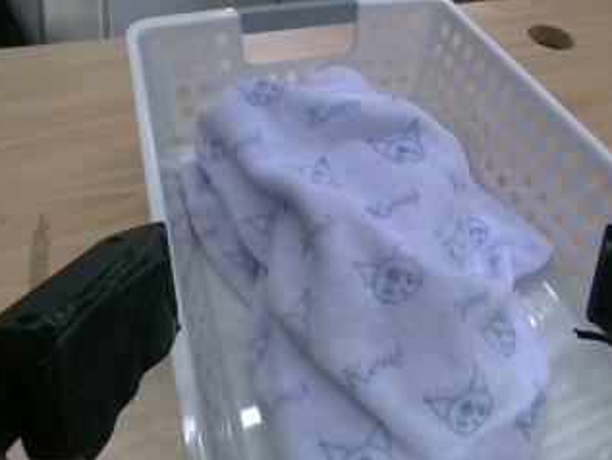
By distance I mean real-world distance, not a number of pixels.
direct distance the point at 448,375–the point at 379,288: 4.3 centimeters.
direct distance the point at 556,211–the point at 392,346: 13.5 centimeters.
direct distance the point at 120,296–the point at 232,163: 15.1 centimeters.
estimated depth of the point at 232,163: 21.5 centimeters.
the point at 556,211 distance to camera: 22.3 centimeters.
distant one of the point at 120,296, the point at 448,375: The point at 448,375.
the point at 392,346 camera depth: 16.1 centimeters.
